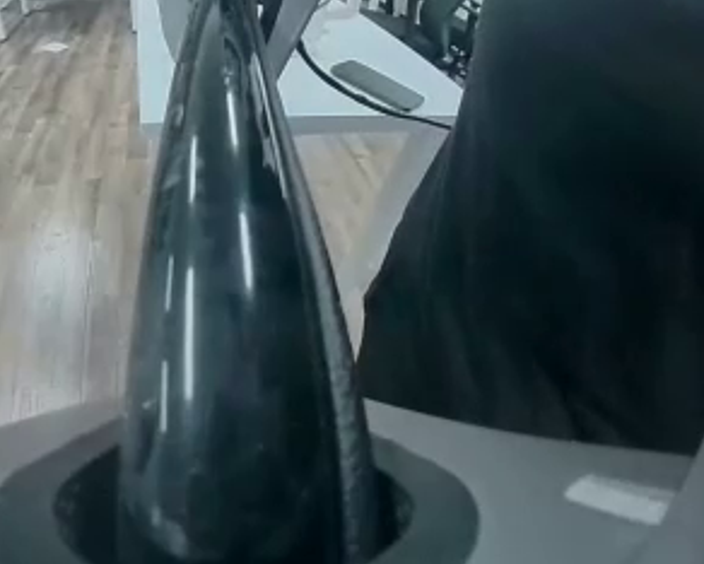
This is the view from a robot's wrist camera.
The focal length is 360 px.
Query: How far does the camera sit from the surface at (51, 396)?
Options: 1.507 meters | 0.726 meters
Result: 0.726 meters
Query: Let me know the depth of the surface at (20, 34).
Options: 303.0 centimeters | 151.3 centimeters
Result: 151.3 centimeters
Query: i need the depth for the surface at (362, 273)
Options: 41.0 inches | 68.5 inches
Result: 41.0 inches
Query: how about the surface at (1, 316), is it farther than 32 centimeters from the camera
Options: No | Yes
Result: Yes
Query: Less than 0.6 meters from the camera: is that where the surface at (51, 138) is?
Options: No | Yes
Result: No
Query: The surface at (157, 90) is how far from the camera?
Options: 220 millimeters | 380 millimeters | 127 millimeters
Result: 380 millimeters
